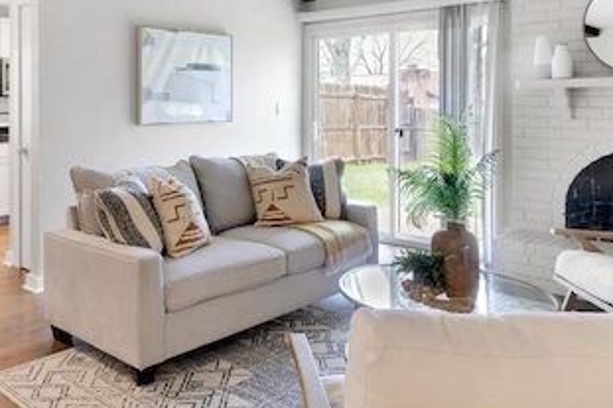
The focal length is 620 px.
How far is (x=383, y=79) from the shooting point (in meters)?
5.66

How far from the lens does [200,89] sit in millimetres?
5020

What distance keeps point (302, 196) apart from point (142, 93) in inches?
59.4

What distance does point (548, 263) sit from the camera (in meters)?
4.57

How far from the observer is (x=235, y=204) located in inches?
154

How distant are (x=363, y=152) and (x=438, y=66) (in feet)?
3.47

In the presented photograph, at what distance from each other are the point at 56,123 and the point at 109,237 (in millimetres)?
1462

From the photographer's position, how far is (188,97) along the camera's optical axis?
492 centimetres

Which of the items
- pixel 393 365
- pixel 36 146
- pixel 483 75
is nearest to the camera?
pixel 393 365

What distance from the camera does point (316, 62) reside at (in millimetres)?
6073

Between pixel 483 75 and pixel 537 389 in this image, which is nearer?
pixel 537 389

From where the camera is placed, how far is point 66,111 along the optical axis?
4.03 meters

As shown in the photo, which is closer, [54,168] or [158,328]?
[158,328]

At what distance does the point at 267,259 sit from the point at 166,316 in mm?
698

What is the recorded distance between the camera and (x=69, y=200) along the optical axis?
420cm

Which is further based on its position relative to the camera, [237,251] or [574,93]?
[574,93]

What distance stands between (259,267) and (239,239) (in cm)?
35

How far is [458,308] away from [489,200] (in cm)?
223

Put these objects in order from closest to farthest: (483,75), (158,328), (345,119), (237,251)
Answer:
(158,328)
(237,251)
(483,75)
(345,119)

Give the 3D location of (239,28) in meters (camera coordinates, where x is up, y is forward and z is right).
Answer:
(1.56, 5.35, -0.59)

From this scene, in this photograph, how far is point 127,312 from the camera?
2759 mm

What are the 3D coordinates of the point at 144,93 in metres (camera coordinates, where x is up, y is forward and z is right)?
(0.84, 4.53, -1.23)

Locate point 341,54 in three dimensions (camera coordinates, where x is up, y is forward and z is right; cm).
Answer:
(144, 594, 32)
